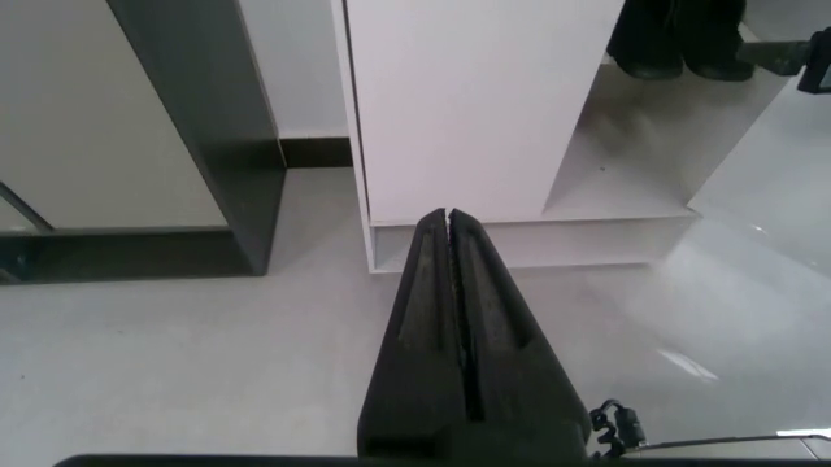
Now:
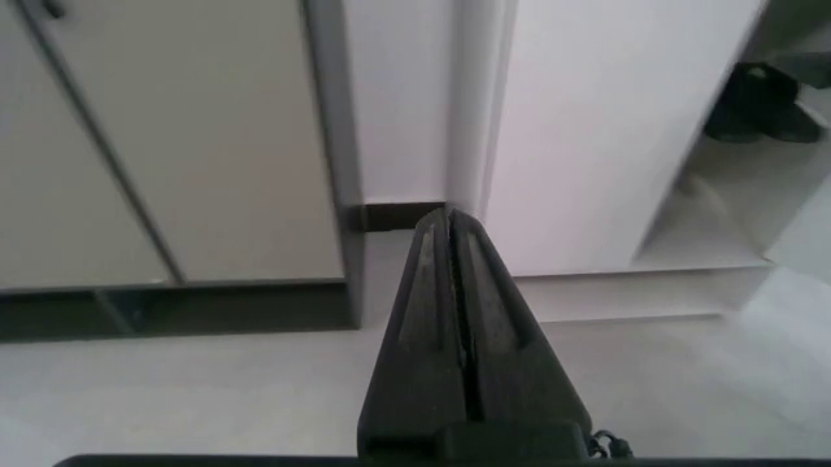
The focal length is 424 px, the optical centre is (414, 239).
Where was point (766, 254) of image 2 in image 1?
[690, 203]
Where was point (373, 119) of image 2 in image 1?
[270, 43]
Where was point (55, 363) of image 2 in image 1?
out of view
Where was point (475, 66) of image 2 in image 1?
out of view
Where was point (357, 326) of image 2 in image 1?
[262, 272]
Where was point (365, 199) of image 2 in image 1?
[279, 133]
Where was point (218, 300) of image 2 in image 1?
[114, 245]
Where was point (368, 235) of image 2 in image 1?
[288, 172]
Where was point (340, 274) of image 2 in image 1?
[224, 222]
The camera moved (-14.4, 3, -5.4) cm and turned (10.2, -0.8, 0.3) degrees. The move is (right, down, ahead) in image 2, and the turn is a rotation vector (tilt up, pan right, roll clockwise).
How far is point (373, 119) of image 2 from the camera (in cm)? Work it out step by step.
Match in image 1: (270, 43)
Lens distortion: small
Without the rotation = (270, 43) rotated by (-10.2, 0.8, -0.3) degrees = (284, 130)
Shift in x = 284 - 373 = -89 px
Pixels from centre = 284 - 414 = -130 px
Depth = (focal length · move right - pixels from centre · move ahead) / shift = (424 · (-14.4) - (-130) · (-5.4)) / (-89) = (-6105.6 - 702) / (-89) = -6807.6 / (-89) = 76.5 cm
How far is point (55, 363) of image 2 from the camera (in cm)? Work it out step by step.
Match in image 1: out of view, so can't triangulate
Estimated depth ≈ 69.2 cm
